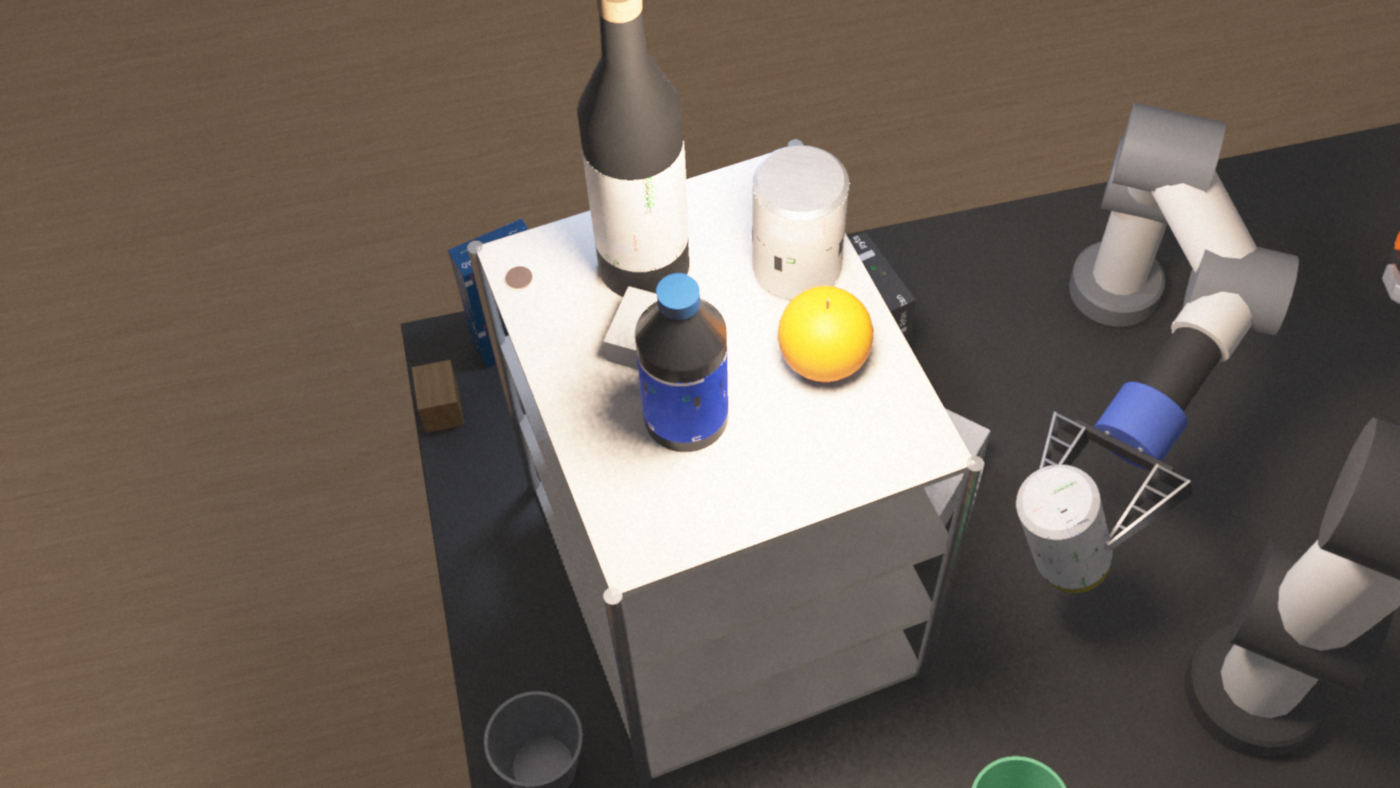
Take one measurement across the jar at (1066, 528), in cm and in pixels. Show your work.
Physical size ≈ 6.7 cm
Endpoints: (1027, 538), (1104, 519)
Size in pixels = √((1104 - 1027)² + (538 - 519)²) = 79 px
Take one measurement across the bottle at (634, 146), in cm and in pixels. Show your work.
Physical size ≈ 7.3 cm
Endpoints: (582, 150), (683, 144)
Size in pixels = √((683 - 582)² + (150 - 144)²) = 101 px
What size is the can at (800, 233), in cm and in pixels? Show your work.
Physical size ≈ 11.6 cm
Endpoints: (800, 146), (800, 292)
Size in pixels = 292 - 146 = 146 px
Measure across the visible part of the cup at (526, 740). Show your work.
Physical size ≈ 9.3 cm
Endpoints: (484, 740), (581, 740)
Size in pixels = 581 - 484 = 97 px
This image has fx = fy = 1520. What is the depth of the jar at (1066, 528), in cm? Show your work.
Distance from the camera = focal length × physical size / size in pixels = 1520 × 6.7 / 79 = 128.9 cm
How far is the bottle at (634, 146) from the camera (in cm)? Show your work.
Distance from the camera = focal length × physical size / size in pixels = 1520 × 7.3 / 101 = 109.9 cm
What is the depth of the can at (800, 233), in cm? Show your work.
Distance from the camera = focal length × physical size / size in pixels = 1520 × 11.6 / 146 = 120.8 cm
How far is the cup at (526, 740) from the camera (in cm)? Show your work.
Distance from the camera = focal length × physical size / size in pixels = 1520 × 9.3 / 97 = 145.7 cm
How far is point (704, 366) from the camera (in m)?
1.069
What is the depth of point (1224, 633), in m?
1.481
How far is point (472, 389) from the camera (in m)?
1.697
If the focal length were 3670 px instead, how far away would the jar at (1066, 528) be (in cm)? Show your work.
Distance from the camera = focal length × physical size / size in pixels = 3670 × 6.7 / 79 = 311.3 cm
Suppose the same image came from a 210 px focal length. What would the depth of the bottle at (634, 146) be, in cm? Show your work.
Distance from the camera = focal length × physical size / size in pixels = 210 × 7.3 / 101 = 15.2 cm
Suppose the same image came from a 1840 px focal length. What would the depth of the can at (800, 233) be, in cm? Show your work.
Distance from the camera = focal length × physical size / size in pixels = 1840 × 11.6 / 146 = 146.2 cm
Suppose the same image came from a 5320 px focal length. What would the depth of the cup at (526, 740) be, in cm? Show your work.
Distance from the camera = focal length × physical size / size in pixels = 5320 × 9.3 / 97 = 510.1 cm
